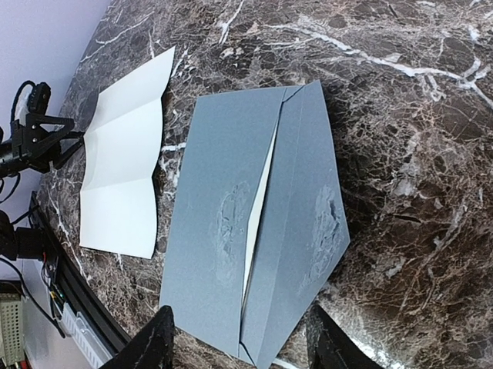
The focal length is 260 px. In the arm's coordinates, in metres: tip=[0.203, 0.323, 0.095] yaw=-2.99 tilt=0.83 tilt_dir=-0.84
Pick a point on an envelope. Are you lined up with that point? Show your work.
Envelope: pixel (259, 238)
Going straight down, the gripper lands at: (294, 291)
Gap right in the picture ≈ -0.034 m
Gap up in the picture ≈ 0.034 m
Picture right, in the arm's axes = (cos(yaw), sin(yaw)) = (cos(-2.99), sin(-2.99)) = (-0.989, -0.151)
Picture up, in the arm's axes = (-sin(yaw), cos(yaw)) = (0.151, -0.989)
Move = gap right × picture right + gap up × picture up = -0.034 × (-0.989, -0.151) + 0.034 × (0.151, -0.989) = (0.039, -0.028) m
Target = tip + move = (0.203, 0.323) + (0.039, -0.028) = (0.242, 0.295) m
Length of the move = √(0.039² + (-0.028)²) = 0.048 m
Lined up (within 0.02 m)? 0.048 ≥ 0.02, so no
